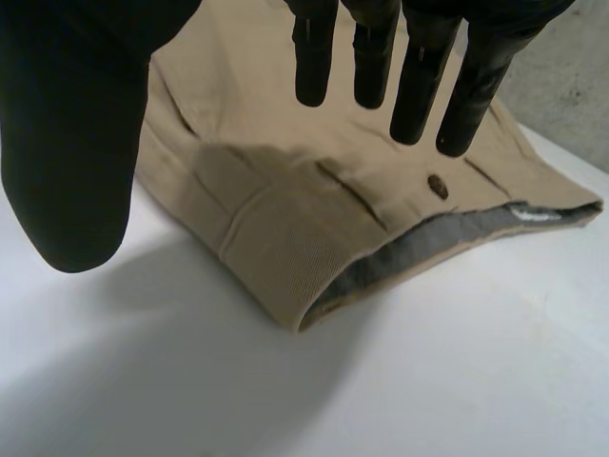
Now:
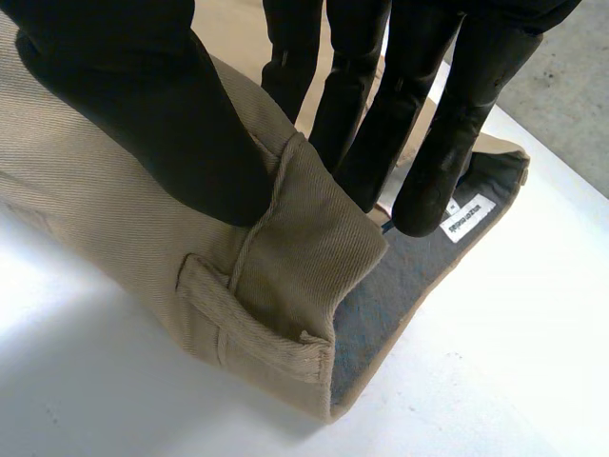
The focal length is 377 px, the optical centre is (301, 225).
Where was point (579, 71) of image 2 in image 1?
[606, 86]
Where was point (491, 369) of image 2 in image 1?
out of view
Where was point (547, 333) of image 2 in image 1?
out of view
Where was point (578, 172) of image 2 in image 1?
out of view
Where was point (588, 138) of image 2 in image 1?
out of view
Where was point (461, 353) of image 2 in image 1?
out of view
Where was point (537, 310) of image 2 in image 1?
out of view
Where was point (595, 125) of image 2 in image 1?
out of view
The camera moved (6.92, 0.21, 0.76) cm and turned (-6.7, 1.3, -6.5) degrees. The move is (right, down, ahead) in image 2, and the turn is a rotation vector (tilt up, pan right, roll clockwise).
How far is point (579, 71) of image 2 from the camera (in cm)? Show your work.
Match in image 1: (606, 86)
Lens distortion: small
With the camera's turn undone = (606, 86) rotated by (6.7, -1.3, 6.5) degrees = (622, 74)
Shift in x = 622 - 579 = 43 px
Pixels from centre = 622 - 301 = 321 px
Depth = (focal length · move right - pixels from centre · move ahead) / shift = (377 · 6.92 - 321 · 0.76) / 43 = (2608.84 - 243.96) / 43 = 2364.88 / 43 = 55.0 cm
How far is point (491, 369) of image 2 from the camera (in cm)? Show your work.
Match in image 1: out of view, so can't triangulate
Depth by eye ≈ 20.0 cm
